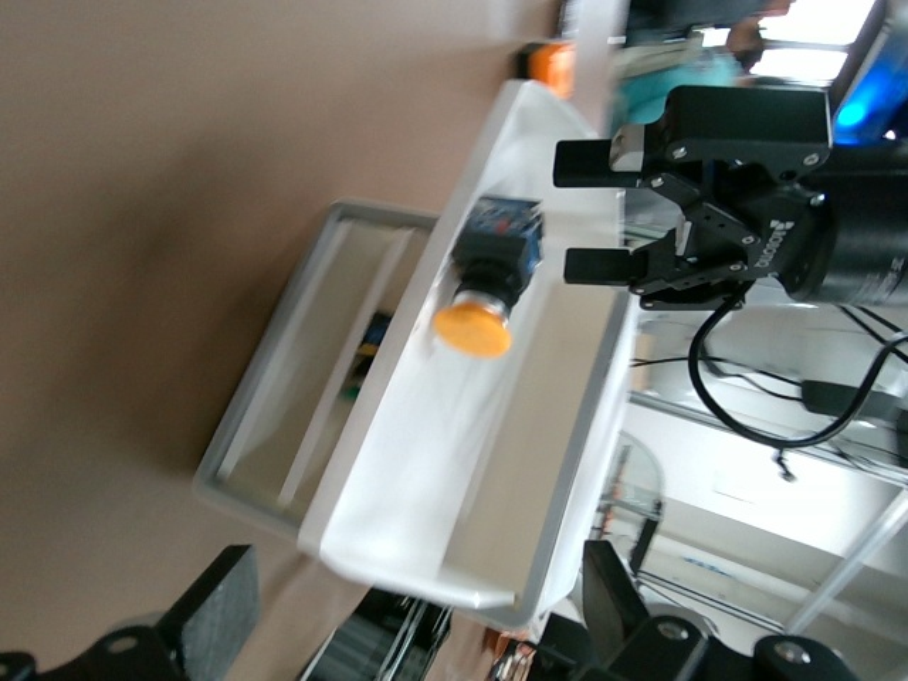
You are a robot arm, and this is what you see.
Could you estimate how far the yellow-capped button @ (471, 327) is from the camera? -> 25.8 centimeters
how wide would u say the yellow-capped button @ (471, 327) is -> 3.8 centimeters
